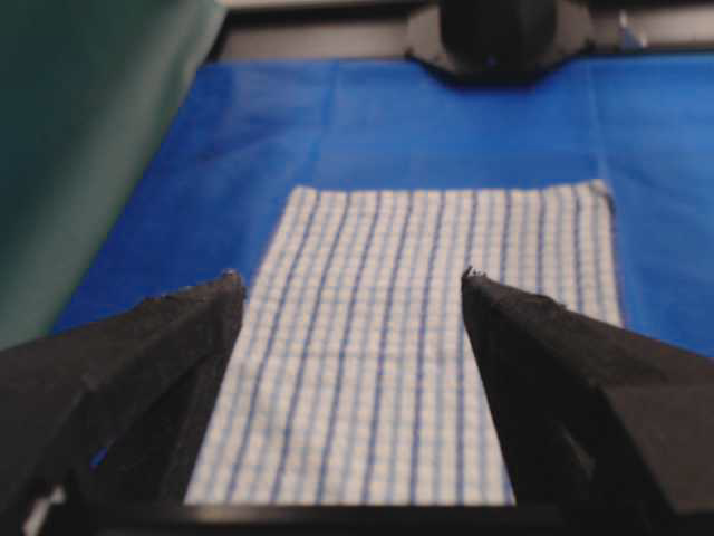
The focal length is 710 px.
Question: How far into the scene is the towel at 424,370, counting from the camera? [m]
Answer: That's 0.471 metres.

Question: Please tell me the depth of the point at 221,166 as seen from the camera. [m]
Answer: Close to 0.682 metres.

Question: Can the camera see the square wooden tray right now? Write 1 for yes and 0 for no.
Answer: 0

